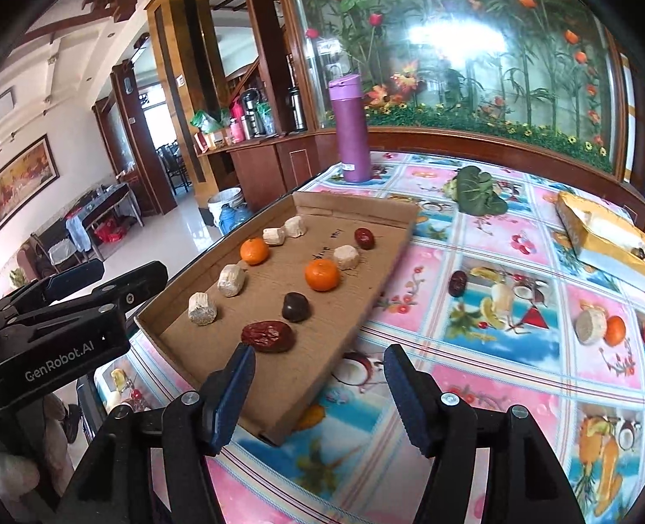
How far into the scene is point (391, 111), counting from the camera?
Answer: 1.157 metres
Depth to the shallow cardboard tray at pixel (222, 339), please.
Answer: 0.226 metres
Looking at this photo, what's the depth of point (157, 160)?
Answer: 2.911 metres
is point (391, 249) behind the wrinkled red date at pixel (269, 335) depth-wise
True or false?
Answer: True
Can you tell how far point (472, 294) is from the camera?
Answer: 0.223 metres
